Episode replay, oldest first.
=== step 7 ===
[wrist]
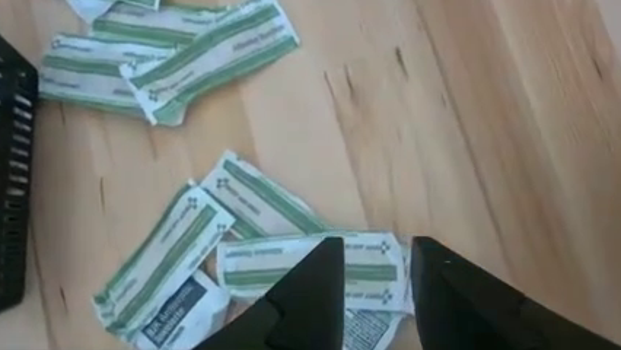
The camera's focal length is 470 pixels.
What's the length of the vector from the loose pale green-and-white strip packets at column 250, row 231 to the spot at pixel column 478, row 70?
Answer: 0.125 m.
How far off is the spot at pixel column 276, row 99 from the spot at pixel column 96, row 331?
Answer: 0.140 m.
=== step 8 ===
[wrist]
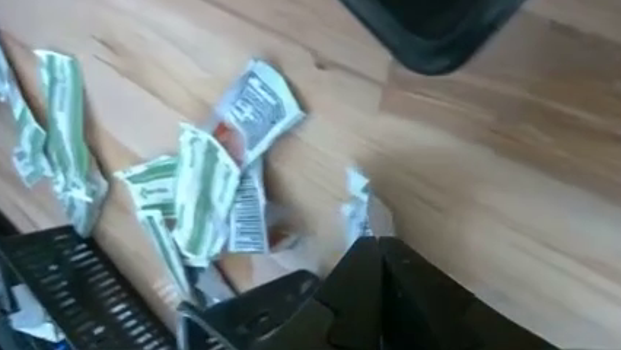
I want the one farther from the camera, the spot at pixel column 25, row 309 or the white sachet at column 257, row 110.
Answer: The spot at pixel column 25, row 309.
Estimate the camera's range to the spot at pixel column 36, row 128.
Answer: 0.319 m.
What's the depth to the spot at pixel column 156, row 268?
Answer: 0.300 m.
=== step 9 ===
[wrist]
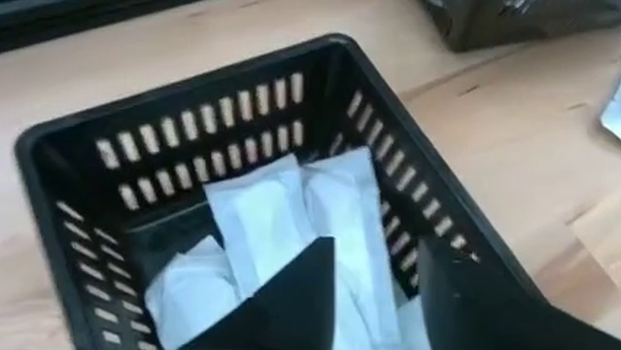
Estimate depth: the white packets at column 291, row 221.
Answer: 0.169 m.
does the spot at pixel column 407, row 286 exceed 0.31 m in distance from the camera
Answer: No.
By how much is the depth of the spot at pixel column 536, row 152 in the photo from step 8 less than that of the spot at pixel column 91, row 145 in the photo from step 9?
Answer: 0.036 m.
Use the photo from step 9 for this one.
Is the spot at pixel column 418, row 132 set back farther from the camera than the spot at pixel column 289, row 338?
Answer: Yes.
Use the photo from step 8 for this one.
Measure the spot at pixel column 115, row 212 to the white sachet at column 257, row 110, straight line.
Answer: 0.174 m.
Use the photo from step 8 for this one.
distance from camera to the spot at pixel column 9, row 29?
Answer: 0.298 m.
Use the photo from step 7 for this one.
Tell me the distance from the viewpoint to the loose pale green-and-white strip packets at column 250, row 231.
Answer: 0.214 m.
